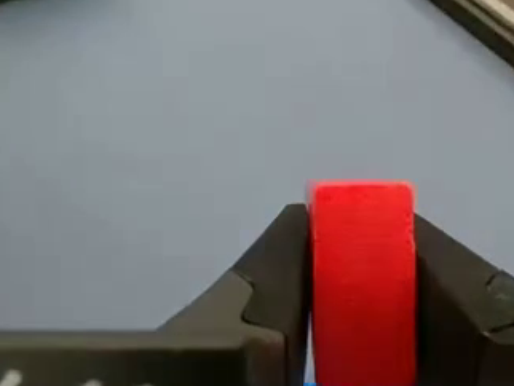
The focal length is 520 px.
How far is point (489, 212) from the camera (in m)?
0.313
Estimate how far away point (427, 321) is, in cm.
7.5
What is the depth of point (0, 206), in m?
0.316
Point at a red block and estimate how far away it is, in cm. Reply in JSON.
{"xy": [363, 211], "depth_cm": 7.8}
